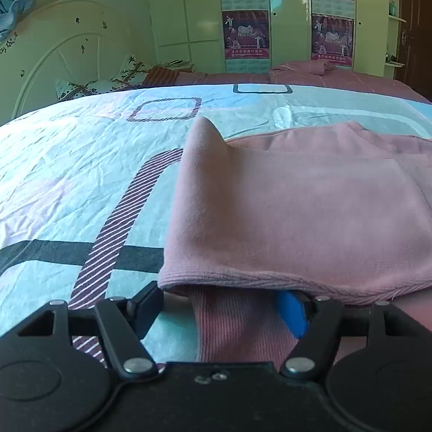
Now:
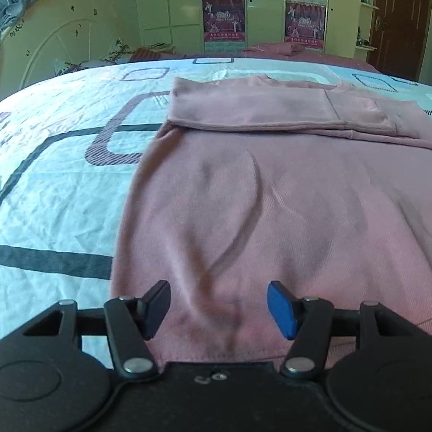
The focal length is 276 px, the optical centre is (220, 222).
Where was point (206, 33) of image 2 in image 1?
[227, 50]
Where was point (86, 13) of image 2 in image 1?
[94, 26]
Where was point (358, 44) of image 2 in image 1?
[387, 60]
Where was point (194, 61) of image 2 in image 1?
[235, 88]
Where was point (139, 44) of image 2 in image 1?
[155, 62]
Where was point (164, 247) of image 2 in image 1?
out of view
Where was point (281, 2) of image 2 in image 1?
[306, 15]
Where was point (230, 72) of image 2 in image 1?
[297, 111]
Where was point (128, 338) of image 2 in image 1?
on the gripper
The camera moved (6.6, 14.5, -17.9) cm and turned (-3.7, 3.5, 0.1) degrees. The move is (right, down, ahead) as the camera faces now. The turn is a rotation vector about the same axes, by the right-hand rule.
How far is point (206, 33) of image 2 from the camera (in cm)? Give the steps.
Same point in image 1: (227, 50)
Lens distortion: too large to triangulate
Depth by eye ≈ 208.9 cm
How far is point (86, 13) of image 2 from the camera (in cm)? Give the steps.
Same point in image 1: (94, 26)
Lens distortion: too large to triangulate
Depth by eye ≈ 112.0 cm
